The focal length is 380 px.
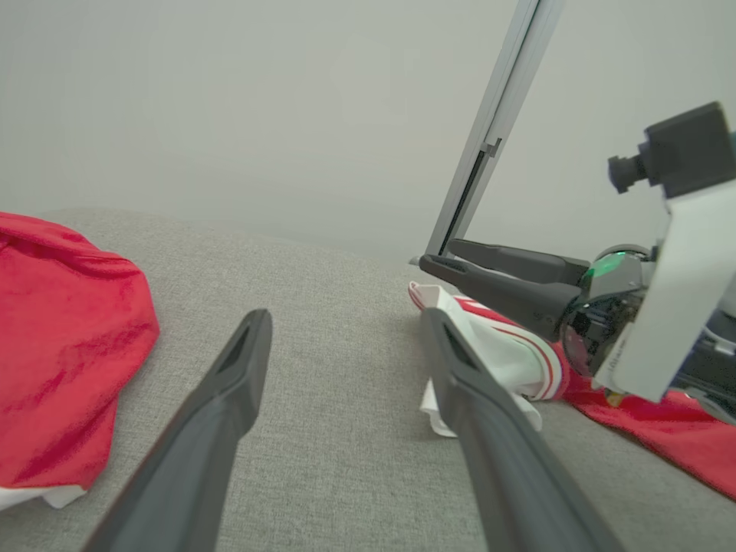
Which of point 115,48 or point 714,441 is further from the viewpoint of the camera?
point 115,48

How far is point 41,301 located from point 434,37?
656mm

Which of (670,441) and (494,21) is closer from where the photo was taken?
(670,441)

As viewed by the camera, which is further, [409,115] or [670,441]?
[409,115]

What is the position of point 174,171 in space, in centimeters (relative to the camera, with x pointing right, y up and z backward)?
(-36.5, 19.9, -70.4)

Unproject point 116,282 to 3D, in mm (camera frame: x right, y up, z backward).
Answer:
(-165, -4, -240)

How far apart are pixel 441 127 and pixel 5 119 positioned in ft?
2.59

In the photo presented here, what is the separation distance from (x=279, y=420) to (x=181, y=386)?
2.46 inches

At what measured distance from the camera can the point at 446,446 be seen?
232 millimetres

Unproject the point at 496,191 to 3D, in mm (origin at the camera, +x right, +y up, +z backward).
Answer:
(253, 167, -752)

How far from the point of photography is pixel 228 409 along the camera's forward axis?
0.241 ft

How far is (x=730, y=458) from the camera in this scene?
266mm

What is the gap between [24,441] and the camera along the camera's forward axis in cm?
13.8

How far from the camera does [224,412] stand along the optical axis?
0.237 ft

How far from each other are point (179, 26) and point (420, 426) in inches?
27.43

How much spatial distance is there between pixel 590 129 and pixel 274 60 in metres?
0.57

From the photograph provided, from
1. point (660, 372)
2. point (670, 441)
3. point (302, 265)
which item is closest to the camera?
point (660, 372)

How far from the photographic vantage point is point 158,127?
66.6cm

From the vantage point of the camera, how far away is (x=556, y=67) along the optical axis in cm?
65.4

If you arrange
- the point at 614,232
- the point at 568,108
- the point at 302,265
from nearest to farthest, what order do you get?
the point at 302,265, the point at 568,108, the point at 614,232

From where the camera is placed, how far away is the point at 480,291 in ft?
0.73

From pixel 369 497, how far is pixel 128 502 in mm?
167

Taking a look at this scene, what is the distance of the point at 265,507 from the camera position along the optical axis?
0.17 metres
